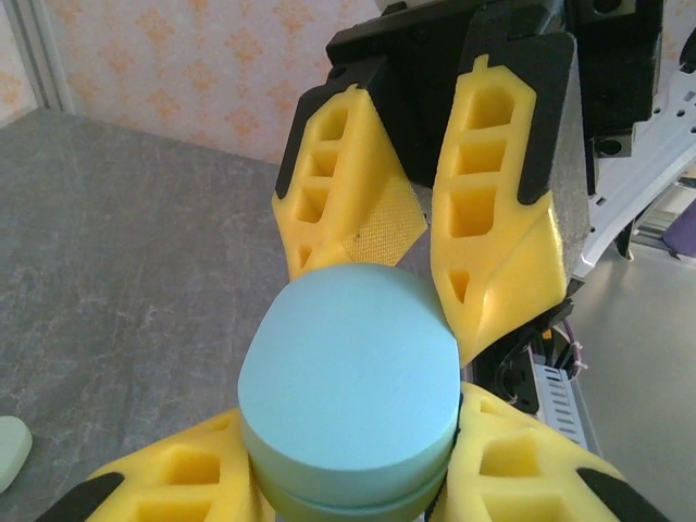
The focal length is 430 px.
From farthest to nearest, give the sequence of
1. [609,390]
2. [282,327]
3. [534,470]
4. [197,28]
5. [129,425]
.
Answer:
[197,28]
[609,390]
[129,425]
[282,327]
[534,470]

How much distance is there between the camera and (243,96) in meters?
0.70

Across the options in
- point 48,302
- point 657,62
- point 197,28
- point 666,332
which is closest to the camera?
point 657,62

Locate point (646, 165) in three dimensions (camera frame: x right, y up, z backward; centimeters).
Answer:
(26.7, 8.4, -37.2)

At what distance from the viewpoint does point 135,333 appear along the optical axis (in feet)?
1.46

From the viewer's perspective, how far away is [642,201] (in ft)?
1.24

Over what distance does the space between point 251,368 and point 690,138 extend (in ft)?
1.42

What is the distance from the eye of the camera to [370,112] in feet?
0.40

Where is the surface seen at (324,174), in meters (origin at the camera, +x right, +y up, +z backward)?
(-0.005, 0.026, -0.125)

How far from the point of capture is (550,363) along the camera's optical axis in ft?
1.71

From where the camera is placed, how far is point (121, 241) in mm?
532

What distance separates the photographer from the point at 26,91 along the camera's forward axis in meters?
0.71

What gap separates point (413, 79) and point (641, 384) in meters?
0.56

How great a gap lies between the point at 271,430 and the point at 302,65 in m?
0.68

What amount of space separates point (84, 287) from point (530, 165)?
0.51 metres

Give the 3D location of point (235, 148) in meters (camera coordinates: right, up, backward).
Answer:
(-0.193, 0.205, -0.770)

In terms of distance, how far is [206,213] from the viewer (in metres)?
0.60

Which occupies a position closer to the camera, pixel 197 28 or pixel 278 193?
pixel 278 193

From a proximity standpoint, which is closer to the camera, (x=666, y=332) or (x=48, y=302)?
(x=48, y=302)

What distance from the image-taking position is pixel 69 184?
591 mm

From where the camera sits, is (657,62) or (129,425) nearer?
(657,62)

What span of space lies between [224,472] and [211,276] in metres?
0.48

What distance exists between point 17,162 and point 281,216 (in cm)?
67.0
